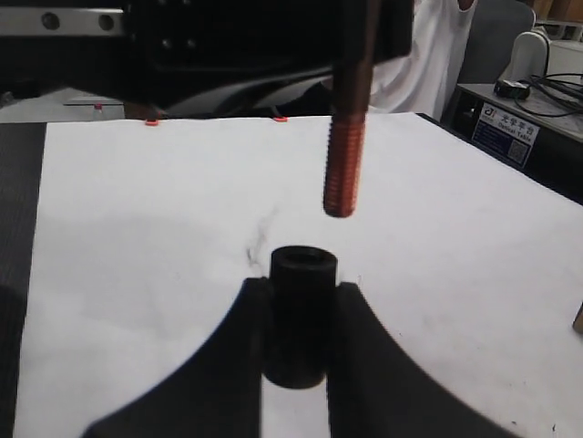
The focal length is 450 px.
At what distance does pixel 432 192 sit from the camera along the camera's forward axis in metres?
0.528

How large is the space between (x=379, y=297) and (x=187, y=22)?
0.278 metres

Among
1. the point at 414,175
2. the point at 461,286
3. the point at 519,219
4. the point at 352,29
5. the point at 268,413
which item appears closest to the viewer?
the point at 352,29

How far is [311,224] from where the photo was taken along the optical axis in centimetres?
43.8

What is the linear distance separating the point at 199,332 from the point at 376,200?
26.4cm

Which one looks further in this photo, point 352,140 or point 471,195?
point 471,195

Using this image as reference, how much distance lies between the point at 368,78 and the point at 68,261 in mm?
331

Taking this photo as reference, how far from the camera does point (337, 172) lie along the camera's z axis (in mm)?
120

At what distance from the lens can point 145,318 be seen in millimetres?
312

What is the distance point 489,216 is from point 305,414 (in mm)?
329

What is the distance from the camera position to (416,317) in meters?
0.339

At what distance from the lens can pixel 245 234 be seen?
0.413 meters

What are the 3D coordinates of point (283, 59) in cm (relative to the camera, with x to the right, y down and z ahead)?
(-0.4, -3.4, 10.6)

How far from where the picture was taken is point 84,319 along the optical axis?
30.5 centimetres

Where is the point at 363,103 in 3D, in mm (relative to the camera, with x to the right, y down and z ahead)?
(16, -24, 111)

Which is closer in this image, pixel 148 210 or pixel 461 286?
pixel 461 286

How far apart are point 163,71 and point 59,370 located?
225mm

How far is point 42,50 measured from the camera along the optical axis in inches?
5.02

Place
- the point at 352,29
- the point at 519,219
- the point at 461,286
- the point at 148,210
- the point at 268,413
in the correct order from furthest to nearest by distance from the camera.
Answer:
the point at 519,219 > the point at 148,210 > the point at 461,286 > the point at 268,413 > the point at 352,29

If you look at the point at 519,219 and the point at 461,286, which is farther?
the point at 519,219

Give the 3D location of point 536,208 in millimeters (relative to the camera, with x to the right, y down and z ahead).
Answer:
(275, 10, 519)

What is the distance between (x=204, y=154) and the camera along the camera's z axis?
0.563 metres

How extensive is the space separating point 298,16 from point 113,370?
0.825 ft
